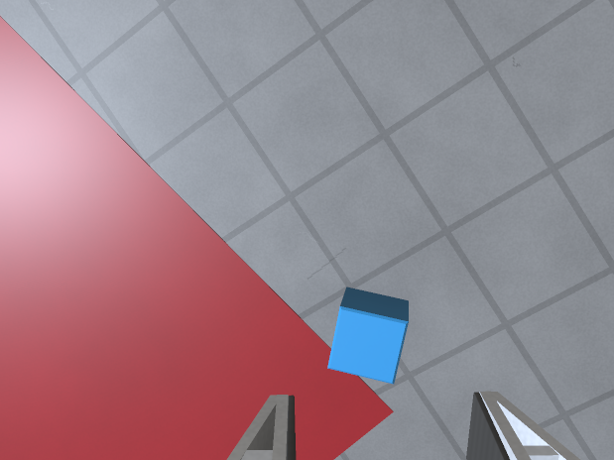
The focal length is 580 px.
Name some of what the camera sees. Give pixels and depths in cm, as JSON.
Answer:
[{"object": "cube", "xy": [369, 335], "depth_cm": 18.3}]

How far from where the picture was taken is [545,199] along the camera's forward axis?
186 mm

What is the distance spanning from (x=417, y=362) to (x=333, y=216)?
0.060 metres

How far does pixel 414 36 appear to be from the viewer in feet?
0.600

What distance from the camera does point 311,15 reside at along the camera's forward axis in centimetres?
18.7

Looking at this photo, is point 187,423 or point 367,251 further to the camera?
point 187,423

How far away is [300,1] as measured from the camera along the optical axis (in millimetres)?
186

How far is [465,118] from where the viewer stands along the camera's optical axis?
18.5 centimetres

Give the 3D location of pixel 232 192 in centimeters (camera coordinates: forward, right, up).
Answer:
(20.3, -2.6, 1.3)

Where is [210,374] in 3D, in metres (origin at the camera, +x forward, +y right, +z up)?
(0.219, -0.037, -0.055)

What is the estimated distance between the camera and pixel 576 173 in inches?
7.22

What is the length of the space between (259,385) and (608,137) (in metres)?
0.146

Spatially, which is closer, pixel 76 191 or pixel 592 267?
pixel 592 267

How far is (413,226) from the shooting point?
0.195 metres

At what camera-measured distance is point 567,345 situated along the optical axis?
19.5 centimetres

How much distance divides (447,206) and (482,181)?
0.53 inches

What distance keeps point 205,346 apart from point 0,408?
0.097m
